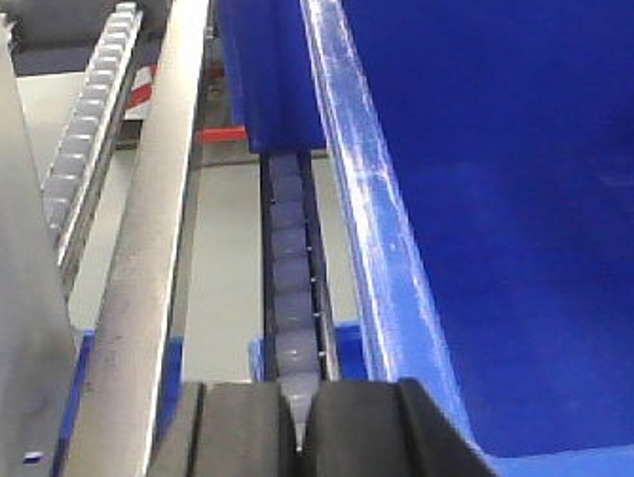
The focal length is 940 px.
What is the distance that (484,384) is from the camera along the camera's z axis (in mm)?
453

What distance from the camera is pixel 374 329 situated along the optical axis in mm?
230

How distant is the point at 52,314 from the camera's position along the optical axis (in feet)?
1.56

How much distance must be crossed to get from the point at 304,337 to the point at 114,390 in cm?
12.3

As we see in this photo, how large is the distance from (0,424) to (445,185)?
0.34 m

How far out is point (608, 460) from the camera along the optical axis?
0.18 m

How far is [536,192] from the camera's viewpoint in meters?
0.61

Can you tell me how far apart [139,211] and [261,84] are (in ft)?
0.49

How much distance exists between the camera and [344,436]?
0.330 ft

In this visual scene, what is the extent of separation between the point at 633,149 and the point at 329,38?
1.025 feet

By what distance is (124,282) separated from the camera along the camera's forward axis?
50.2 centimetres

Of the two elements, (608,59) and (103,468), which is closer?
(103,468)

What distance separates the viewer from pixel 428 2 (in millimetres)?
586

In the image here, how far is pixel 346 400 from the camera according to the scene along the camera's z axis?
107mm

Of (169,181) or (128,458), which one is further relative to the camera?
(169,181)

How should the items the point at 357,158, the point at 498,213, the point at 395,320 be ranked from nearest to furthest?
the point at 395,320, the point at 357,158, the point at 498,213

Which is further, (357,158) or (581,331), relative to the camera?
(581,331)

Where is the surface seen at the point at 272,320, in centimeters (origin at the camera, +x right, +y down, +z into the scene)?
(-2.5, 4.6, 52.8)

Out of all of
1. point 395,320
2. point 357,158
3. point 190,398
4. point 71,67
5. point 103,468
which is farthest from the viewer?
point 71,67

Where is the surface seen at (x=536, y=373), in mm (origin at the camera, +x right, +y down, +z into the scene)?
(105, 64, 457)

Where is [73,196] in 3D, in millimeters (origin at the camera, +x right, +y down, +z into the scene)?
(-174, -30, 664)

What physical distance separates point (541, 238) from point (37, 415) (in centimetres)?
30.2

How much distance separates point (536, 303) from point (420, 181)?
15.0cm
